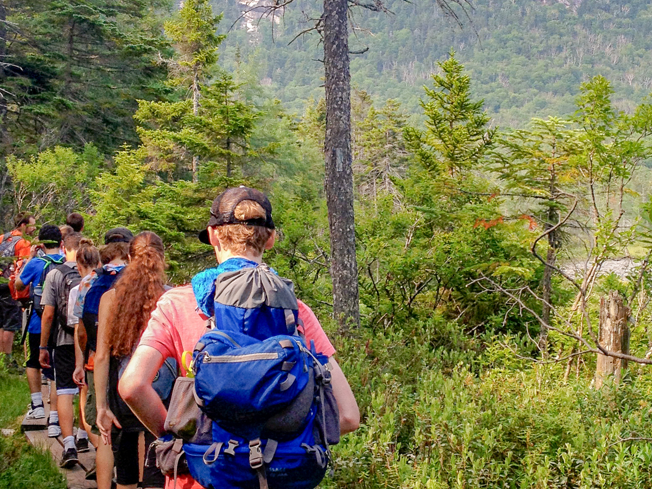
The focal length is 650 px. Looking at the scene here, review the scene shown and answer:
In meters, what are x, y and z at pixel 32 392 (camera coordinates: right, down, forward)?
(-3.23, 1.64, 7.30)

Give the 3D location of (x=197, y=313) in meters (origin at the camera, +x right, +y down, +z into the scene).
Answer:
(-0.46, 0.25, 2.39)

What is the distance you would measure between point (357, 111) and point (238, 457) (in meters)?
47.2

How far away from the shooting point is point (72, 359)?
5826 mm

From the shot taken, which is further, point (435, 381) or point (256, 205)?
point (435, 381)

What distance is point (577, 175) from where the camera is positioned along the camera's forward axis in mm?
9509

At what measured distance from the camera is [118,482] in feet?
13.2

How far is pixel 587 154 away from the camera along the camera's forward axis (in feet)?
27.2

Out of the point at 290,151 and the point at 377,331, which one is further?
the point at 290,151

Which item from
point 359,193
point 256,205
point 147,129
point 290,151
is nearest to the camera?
point 256,205

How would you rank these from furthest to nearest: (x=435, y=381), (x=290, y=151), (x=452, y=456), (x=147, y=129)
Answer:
(x=290, y=151) > (x=147, y=129) > (x=435, y=381) > (x=452, y=456)

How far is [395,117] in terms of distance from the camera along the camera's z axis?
42.1 m

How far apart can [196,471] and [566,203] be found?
9.39 meters

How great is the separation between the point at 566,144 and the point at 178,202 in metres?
6.44

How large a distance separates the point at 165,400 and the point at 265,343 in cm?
165

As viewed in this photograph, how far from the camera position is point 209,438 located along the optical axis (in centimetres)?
210

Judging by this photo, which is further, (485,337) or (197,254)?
(197,254)

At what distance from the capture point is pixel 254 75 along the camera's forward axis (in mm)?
36318

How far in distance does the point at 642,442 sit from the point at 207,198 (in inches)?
329

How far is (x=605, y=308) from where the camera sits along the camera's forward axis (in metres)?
6.35

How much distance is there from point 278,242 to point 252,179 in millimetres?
2242

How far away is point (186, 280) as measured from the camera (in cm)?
1062

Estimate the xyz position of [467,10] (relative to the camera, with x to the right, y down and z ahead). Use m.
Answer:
(2.00, -3.27, 9.26)
